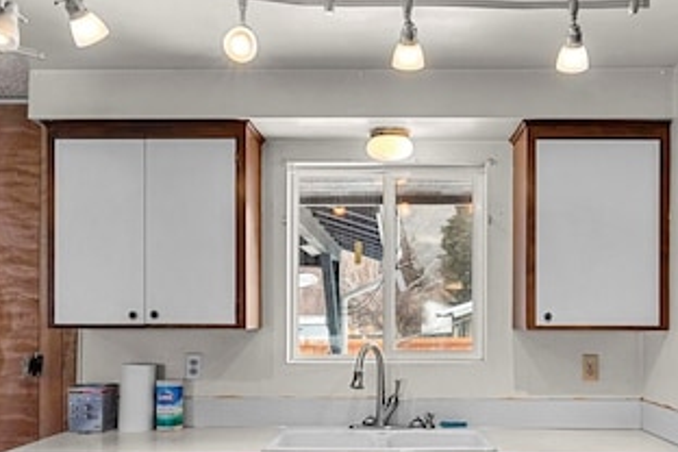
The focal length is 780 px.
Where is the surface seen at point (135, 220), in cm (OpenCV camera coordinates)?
(-81, -1, 317)

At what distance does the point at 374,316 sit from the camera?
3486mm

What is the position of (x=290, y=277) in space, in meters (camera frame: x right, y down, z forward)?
(-0.22, 0.24, 3.50)

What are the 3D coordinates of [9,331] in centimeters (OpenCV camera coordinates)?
(-148, 48, 355)

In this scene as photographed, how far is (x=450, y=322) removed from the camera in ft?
11.3

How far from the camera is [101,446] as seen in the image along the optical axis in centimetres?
288

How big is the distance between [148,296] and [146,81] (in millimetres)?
855

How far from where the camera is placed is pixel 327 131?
11.2 ft

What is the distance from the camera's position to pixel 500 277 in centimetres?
341

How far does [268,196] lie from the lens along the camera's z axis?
3.53 metres

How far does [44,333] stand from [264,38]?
1.70m

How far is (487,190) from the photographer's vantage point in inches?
137

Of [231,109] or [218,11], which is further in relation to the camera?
[231,109]

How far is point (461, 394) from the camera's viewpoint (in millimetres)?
3343

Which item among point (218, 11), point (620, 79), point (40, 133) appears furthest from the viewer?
point (40, 133)

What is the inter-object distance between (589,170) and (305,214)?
1258 mm

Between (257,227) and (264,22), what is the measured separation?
1.00 metres

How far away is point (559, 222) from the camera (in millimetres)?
3060

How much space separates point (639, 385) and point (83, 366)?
2445 millimetres

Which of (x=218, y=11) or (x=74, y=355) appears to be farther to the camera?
(x=74, y=355)

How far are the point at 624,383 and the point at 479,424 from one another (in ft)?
2.16

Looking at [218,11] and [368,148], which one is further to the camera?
[368,148]

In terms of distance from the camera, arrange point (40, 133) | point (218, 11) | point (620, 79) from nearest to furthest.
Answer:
point (218, 11) < point (620, 79) < point (40, 133)
